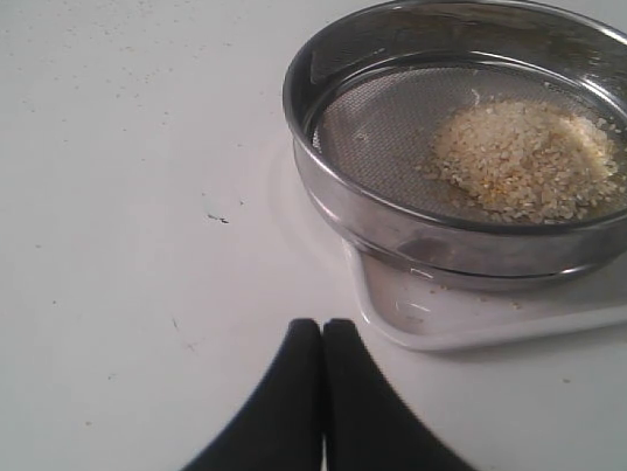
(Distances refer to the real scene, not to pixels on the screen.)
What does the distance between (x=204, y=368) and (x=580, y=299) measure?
0.580 ft

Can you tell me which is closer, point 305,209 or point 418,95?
point 305,209

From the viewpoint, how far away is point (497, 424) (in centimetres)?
23.6

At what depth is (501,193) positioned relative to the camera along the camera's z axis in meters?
0.30

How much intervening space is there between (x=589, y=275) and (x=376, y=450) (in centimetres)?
24.3

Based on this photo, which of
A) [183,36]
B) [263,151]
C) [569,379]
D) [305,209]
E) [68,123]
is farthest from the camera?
[183,36]

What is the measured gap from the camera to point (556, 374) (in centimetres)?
24.9

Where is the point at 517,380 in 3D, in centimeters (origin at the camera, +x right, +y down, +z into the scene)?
(8.6, 6.1, 24.8)

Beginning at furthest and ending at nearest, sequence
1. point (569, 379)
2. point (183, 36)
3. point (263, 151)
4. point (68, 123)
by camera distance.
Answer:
point (183, 36), point (68, 123), point (263, 151), point (569, 379)

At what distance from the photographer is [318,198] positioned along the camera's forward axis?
292mm

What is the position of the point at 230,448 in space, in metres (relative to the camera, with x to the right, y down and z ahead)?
(-0.010, 0.027, 0.074)

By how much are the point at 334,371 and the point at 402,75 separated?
324 millimetres

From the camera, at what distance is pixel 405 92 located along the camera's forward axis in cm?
37.7

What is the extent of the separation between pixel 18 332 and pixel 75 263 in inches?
1.75

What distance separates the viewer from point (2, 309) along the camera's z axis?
29.3cm

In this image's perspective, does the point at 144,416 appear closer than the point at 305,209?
Yes

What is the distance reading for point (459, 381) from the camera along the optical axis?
249mm

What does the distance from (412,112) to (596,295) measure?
0.16 m

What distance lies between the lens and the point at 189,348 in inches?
10.64

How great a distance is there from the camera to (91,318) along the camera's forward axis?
286 millimetres

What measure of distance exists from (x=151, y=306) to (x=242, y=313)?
0.152 feet

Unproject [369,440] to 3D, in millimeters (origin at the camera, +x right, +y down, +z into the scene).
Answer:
(7, 26, 76)
